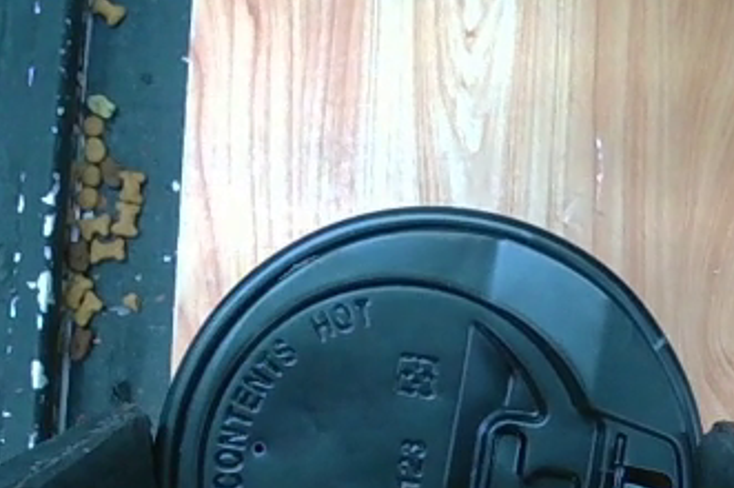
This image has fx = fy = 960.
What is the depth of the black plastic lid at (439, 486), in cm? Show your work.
Real size ≈ 7.8 cm
Edges: (162, 486), (688, 486)
Apparent size = 688 − 162 = 526 px
Depth = focal length × real size ÷ apparent size = 960 × 7.8 ÷ 526 = 14.2 cm
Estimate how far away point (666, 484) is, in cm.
14.3
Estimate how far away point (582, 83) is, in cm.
27.8
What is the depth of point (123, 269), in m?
0.281
